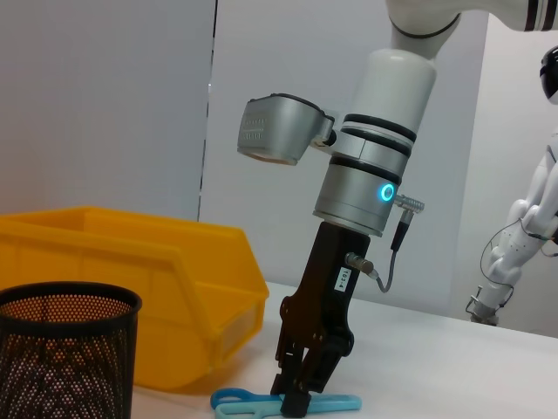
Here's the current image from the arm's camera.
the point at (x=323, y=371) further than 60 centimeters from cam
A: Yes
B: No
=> B: No
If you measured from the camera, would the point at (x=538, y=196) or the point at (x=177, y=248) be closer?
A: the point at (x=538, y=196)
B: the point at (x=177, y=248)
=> B: the point at (x=177, y=248)
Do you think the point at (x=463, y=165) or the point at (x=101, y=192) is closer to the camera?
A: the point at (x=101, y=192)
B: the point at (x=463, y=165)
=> A: the point at (x=101, y=192)
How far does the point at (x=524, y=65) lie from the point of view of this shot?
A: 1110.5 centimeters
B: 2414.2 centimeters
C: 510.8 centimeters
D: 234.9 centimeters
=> D: 234.9 centimeters
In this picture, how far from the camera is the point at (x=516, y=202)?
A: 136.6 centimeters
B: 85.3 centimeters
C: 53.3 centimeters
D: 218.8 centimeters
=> D: 218.8 centimeters
